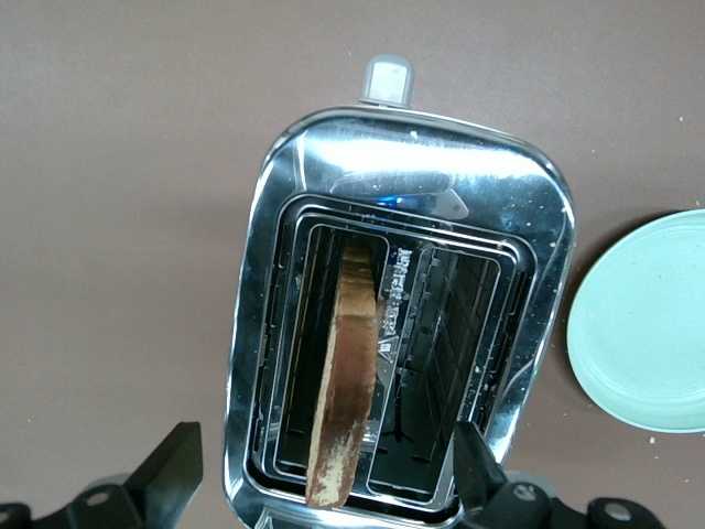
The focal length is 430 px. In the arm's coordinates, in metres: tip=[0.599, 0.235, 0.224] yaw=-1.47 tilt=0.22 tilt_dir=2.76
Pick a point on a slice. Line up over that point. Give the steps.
Slice: pixel (344, 405)
Going straight down, the gripper lands at: (330, 424)
Error right in the picture ≈ 0.006 m
Error up in the picture ≈ 0.008 m
Picture right, in the arm's axes = (cos(yaw), sin(yaw)) = (cos(-1.47), sin(-1.47)) = (0.101, -0.995)
Picture up, in the arm's axes = (-sin(yaw), cos(yaw)) = (0.995, 0.101)
Move = error right * picture right + error up * picture up = 0.006 * (0.101, -0.995) + 0.008 * (0.995, 0.101) = (0.009, -0.005) m
Target = tip + move = (0.599, 0.235) + (0.009, -0.005) = (0.608, 0.230) m
Length of the move = sqrt(0.009^2 + (-0.005)^2) = 0.010 m
Lined up to begin with (within 0.02 m)? 0.010 < 0.02, so yes
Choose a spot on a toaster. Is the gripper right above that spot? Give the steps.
Toaster: pixel (458, 208)
Going straight down, the gripper lands at: (330, 424)
Error right in the picture ≈ 0.052 m
Error up in the picture ≈ 0.078 m
Picture right, in the arm's axes = (cos(yaw), sin(yaw)) = (cos(-1.47), sin(-1.47)) = (0.101, -0.995)
Picture up, in the arm's axes = (-sin(yaw), cos(yaw)) = (0.995, 0.101)
Move = error right * picture right + error up * picture up = 0.052 * (0.101, -0.995) + 0.078 * (0.995, 0.101) = (0.083, -0.044) m
Target = tip + move = (0.599, 0.235) + (0.083, -0.044) = (0.682, 0.191) m
Length of the move = sqrt(0.083^2 + (-0.044)^2) = 0.094 m
Lined up (within 0.02 m)? 0.094 >= 0.02, so no
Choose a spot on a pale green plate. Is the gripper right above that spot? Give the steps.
Pale green plate: pixel (637, 311)
Going straight down, the gripper lands at: (330, 424)
Error right in the picture ≈ 0.234 m
Error up in the picture ≈ -0.037 m, ignoring height (the point only appears above the landing spot because of the viewpoint)
Picture right, in the arm's axes = (cos(yaw), sin(yaw)) = (cos(-1.47), sin(-1.47)) = (0.101, -0.995)
Picture up, in the arm's axes = (-sin(yaw), cos(yaw)) = (0.995, 0.101)
Move = error right * picture right + error up * picture up = 0.234 * (0.101, -0.995) + (-0.037) * (0.995, 0.101) = (-0.013, -0.237) m
Target = tip + move = (0.599, 0.235) + (-0.013, -0.237) = (0.586, -0.002) m
Length of the move = sqrt((-0.013)^2 + (-0.237)^2) = 0.237 m
Lined up (within 0.02 m)? 0.237 >= 0.02, so no
